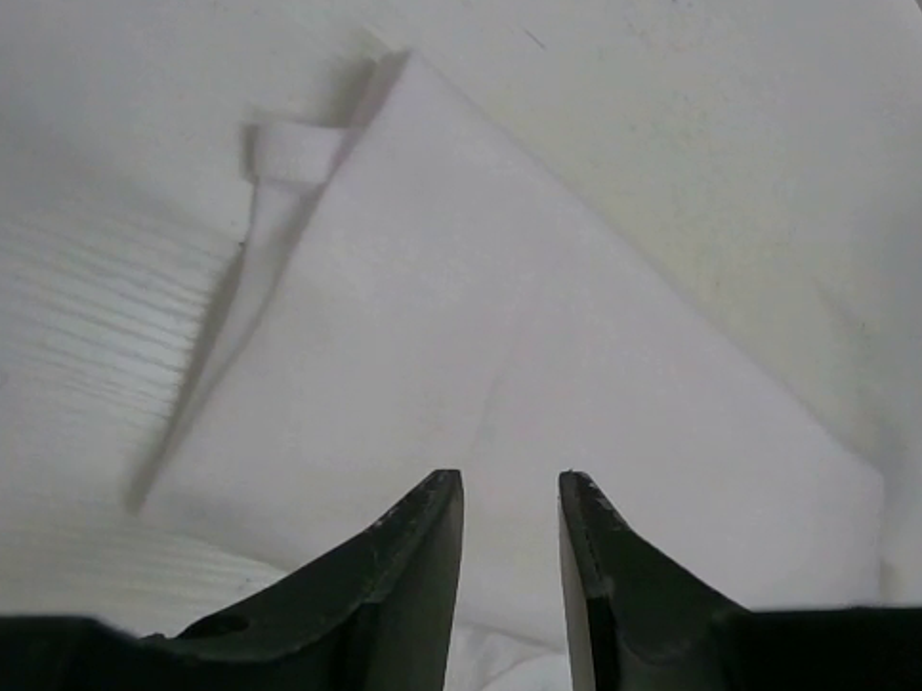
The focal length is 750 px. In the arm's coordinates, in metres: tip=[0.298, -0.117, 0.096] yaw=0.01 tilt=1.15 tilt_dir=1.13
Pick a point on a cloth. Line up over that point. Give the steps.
Cloth: at (453, 317)
Spot straight below the gripper: (305, 483)
Error right in the image ≈ 0.050 m
Error up in the image ≈ 0.054 m
Image right, in the arm's axes = (cos(yaw), sin(yaw)) = (cos(0.01), sin(0.01)) = (1.000, 0.010)
Image up, in the arm's axes = (-sin(yaw), cos(yaw)) = (-0.010, 1.000)
Move = error right × image right + error up × image up = 0.050 × (1.000, 0.010) + 0.054 × (-0.010, 1.000) = (0.049, 0.054) m
Goal = tip + move = (0.298, -0.117) + (0.049, 0.054) = (0.347, -0.063) m
Distance to move = √(0.049² + 0.054²) = 0.073 m
Lined up already (within 0.02 m)? 0.073 ≥ 0.02, so no
